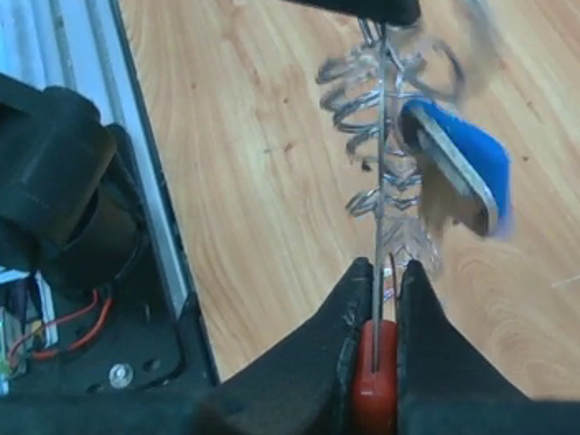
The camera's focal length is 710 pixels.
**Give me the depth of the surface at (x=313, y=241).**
~45.9 centimeters

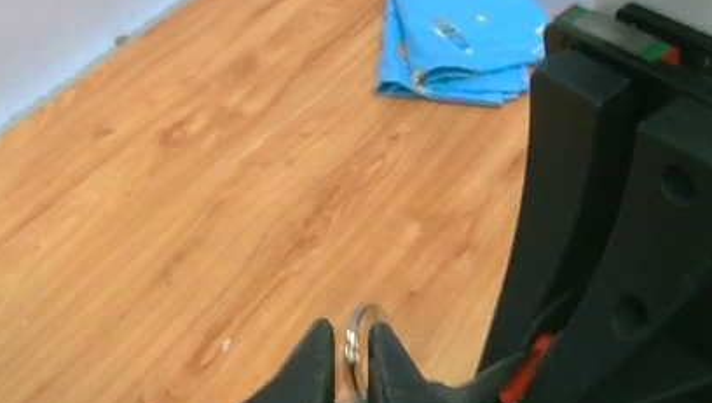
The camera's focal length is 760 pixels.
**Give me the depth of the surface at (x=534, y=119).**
~16.9 centimeters

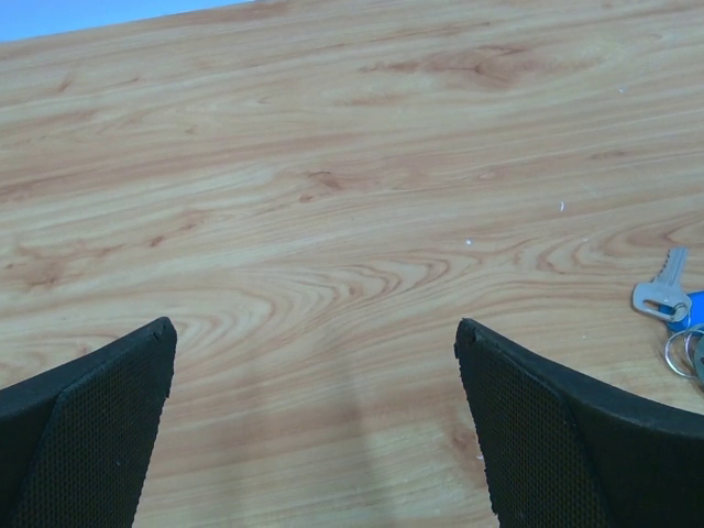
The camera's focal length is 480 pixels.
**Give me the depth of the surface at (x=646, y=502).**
~6.6 centimeters

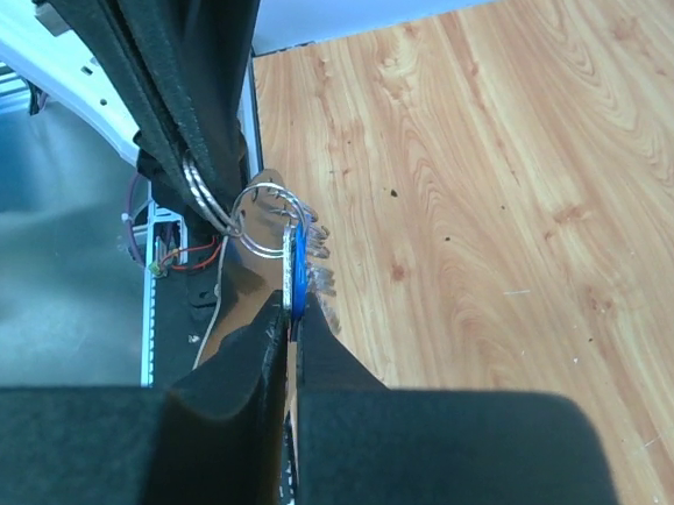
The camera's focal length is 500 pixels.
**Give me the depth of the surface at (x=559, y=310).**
~43.2 centimeters

